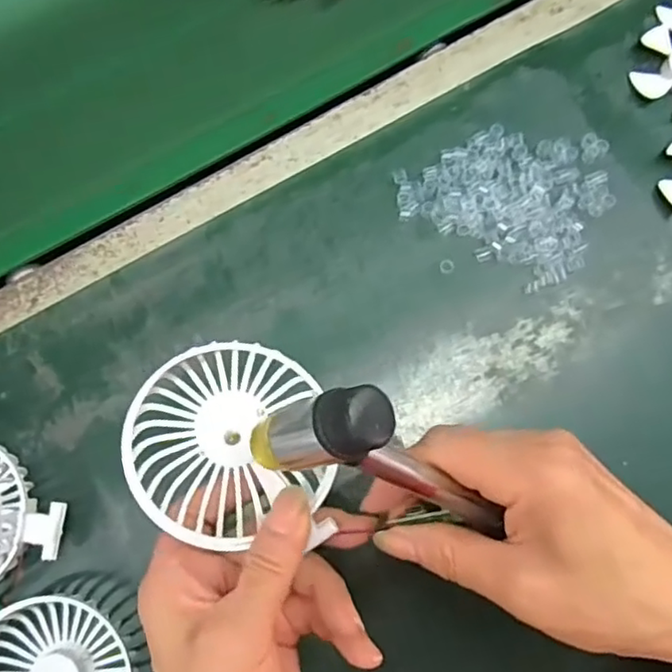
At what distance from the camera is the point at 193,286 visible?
0.387 m

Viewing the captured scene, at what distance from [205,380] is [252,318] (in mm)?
106

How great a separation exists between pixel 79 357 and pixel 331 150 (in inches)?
8.31

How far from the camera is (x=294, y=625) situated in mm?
277

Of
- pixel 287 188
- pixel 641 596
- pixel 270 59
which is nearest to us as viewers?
pixel 641 596

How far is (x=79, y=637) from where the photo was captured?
334 millimetres

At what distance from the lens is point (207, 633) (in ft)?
0.755

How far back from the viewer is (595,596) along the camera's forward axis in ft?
0.739

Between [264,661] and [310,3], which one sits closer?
[264,661]

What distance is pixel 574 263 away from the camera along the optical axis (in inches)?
15.83

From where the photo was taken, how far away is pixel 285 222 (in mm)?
400

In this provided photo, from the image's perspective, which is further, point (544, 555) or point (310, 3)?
point (310, 3)

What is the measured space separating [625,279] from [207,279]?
0.261 metres

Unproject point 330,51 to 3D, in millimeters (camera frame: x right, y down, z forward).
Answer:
(-6, -202, 448)

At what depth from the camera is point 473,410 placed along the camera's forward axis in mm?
380

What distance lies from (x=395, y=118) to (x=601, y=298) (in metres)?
0.177

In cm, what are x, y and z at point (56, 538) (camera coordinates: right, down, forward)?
(-15.1, 10.9, 32.3)

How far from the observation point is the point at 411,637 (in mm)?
347

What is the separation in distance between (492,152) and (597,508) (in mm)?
263

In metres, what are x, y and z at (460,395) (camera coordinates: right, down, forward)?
(0.073, 0.036, 0.381)

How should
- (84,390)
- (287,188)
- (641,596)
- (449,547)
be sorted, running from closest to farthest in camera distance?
(641,596), (449,547), (84,390), (287,188)

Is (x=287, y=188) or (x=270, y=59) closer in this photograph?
(x=287, y=188)

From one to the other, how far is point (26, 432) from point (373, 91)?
31.5 cm
